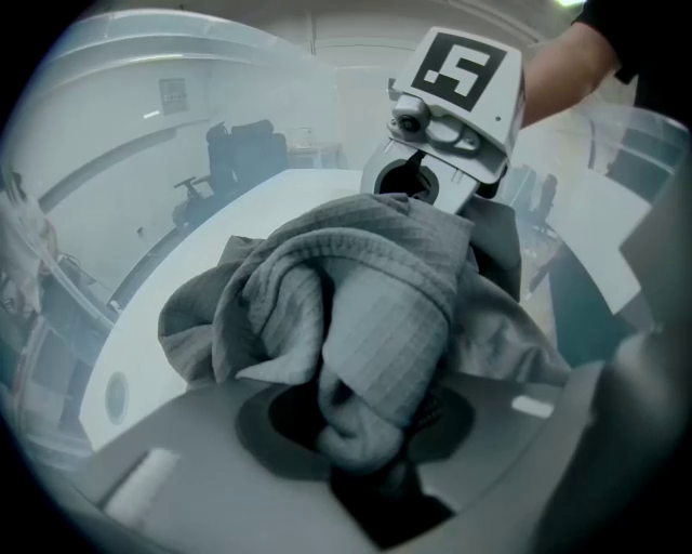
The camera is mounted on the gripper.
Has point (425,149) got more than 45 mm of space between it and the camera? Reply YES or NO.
YES
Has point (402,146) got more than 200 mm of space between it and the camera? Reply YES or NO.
NO
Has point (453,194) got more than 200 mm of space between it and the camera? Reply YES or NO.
NO
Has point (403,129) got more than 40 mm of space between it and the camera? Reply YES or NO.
YES
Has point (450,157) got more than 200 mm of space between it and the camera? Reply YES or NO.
NO
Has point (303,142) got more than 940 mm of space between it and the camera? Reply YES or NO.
YES
